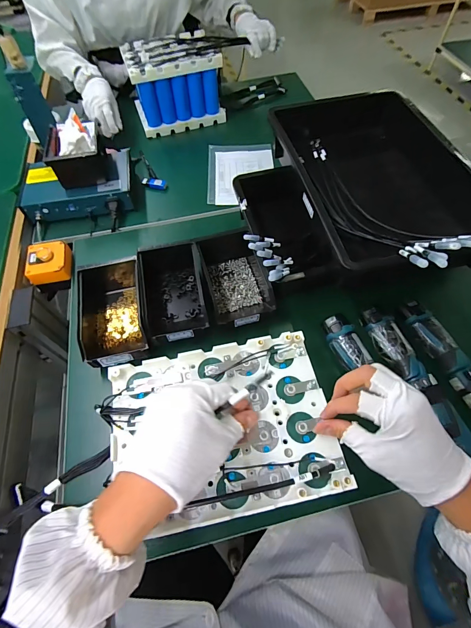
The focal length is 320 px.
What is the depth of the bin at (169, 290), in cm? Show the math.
Endpoints: (162, 247), (176, 340)
Real size ≈ 16.8 cm
Size in pixels = sqrt((176 - 162)^2 + (340 - 247)^2) = 94 px
Distance = focal length * real size / size in pixels = 320 * 16.8 / 94 = 57.2 cm
